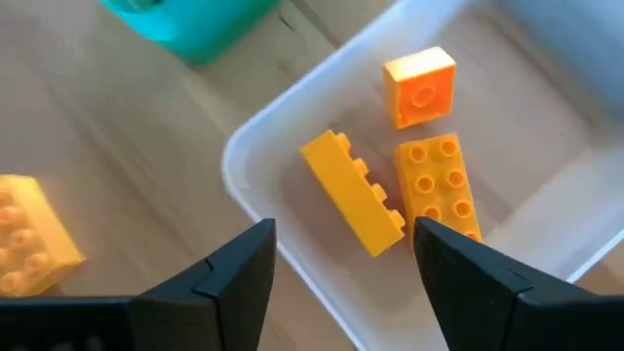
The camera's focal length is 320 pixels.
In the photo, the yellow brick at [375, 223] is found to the right of the gripper.
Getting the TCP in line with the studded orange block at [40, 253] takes 16 cm left and 4 cm down.
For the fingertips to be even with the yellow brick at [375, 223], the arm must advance 4 cm.
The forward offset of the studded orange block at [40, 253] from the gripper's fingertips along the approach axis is 5 cm.
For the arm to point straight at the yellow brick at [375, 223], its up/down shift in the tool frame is 2 cm down.
